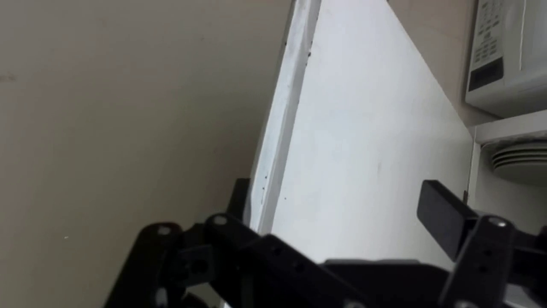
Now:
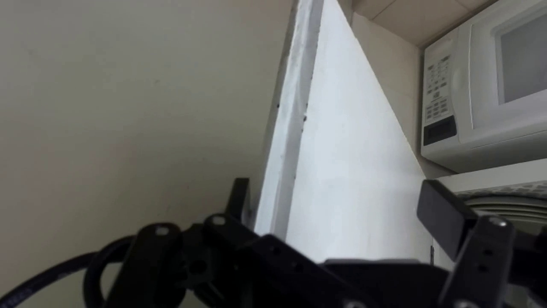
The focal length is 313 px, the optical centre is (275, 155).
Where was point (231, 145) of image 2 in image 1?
[268, 94]
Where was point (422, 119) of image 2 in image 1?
[470, 63]
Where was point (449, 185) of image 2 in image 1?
[490, 132]
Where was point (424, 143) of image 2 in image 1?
[470, 88]
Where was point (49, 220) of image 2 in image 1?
[126, 154]
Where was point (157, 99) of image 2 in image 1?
[203, 54]
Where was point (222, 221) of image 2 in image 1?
on the gripper
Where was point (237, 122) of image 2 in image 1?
[274, 72]
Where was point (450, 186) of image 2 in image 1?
[492, 132]
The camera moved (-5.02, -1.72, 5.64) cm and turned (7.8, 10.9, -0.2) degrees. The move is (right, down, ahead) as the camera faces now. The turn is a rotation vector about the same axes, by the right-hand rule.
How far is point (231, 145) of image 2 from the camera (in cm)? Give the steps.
Match in image 1: (268, 94)
Lens distortion: small
Without the rotation = (268, 94) rotated by (-7.8, -10.9, 0.2) degrees = (208, 136)
Shift in x = 208 - 231 = -23 px
Pixels from centre = 208 - 275 = -67 px
Depth = (focal length * move right - pixels from centre * move ahead) / shift = (313 * (-5.02) - (-67) * 5.64) / (-23) = (-1571.26 - (-377.88)) / (-23) = -1193.38 / (-23) = 51.9 cm
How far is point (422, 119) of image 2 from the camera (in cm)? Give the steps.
Match in image 1: (470, 63)
Lens distortion: small
Without the rotation = (470, 63) rotated by (-7.8, -10.9, 0.2) degrees = (391, 114)
Shift in x = 391 - 422 = -31 px
Pixels from centre = 391 - 275 = 116 px
Depth = (focal length * move right - pixels from centre * move ahead) / shift = (313 * (-5.02) - 116 * 5.64) / (-31) = (-1571.26 - 654.24) / (-31) = -2225.5 / (-31) = 71.8 cm
